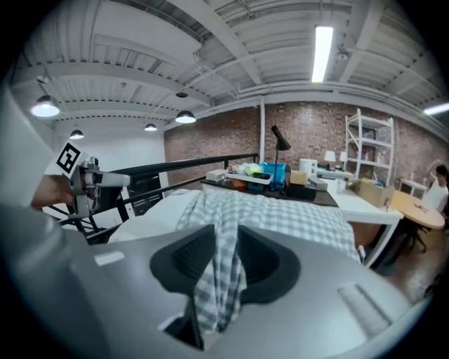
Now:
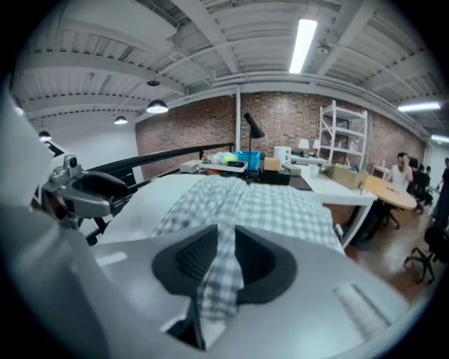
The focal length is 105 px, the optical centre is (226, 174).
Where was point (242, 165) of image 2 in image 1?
[268, 177]
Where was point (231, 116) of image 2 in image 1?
[255, 127]
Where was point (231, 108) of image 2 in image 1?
[255, 119]
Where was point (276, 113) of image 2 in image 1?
[300, 123]
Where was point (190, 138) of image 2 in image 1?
[215, 147]
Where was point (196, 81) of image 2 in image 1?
[221, 93]
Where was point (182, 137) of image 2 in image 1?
[208, 146]
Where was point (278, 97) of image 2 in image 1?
[302, 107]
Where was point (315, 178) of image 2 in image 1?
[341, 194]
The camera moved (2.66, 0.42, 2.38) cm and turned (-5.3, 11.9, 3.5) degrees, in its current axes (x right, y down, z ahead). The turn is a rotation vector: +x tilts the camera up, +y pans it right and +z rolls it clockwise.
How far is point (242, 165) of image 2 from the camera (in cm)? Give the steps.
Same point in image 1: (268, 177)
Lens distortion: small
Without the rotation = (268, 177) rotated by (5.3, -11.9, -3.5) degrees = (244, 166)
Parallax in x = 244 - 242 = 2 px, too small to triangulate
Depth by eye ~ 81.7 cm
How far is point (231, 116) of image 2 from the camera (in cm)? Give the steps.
Same point in image 1: (255, 127)
Lens distortion: small
Without the rotation = (255, 127) rotated by (5.3, -11.9, -3.5) degrees = (230, 116)
Parallax in x = 230 - 231 = -1 px, too small to triangulate
Depth by eye ~ 277.2 cm
